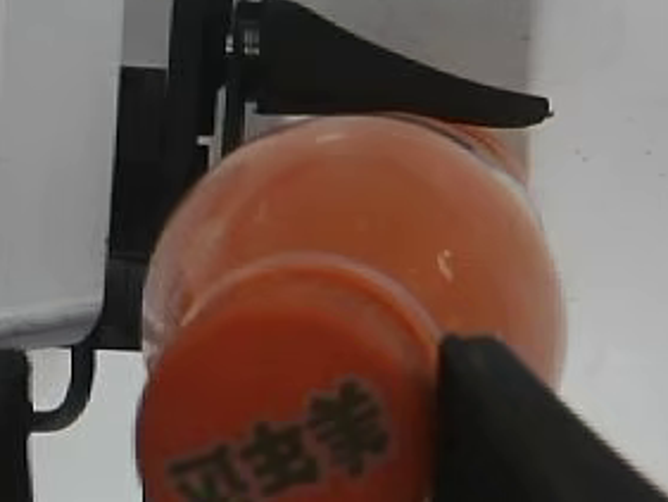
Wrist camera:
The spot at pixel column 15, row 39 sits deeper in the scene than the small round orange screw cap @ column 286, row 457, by 7.2 cm.
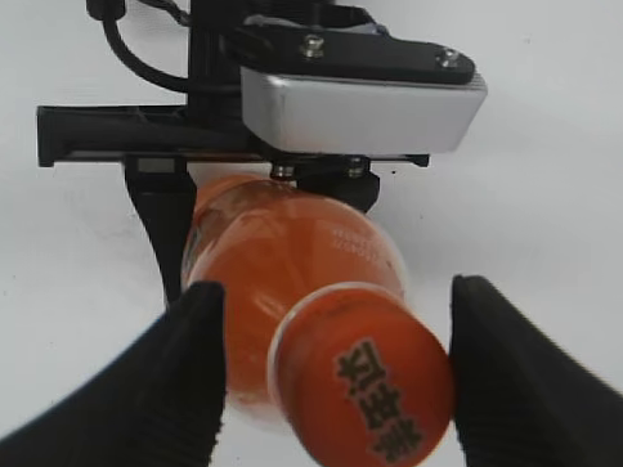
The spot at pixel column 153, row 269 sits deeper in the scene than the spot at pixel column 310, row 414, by 22.2 cm.
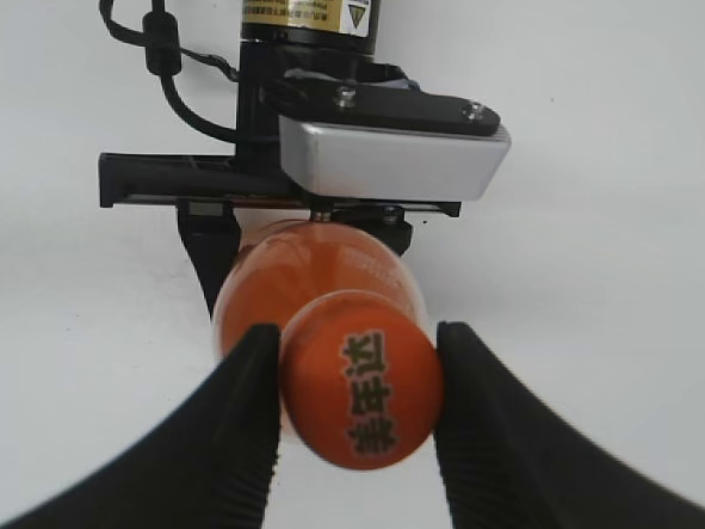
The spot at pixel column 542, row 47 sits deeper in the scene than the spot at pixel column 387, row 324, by 25.9 cm.
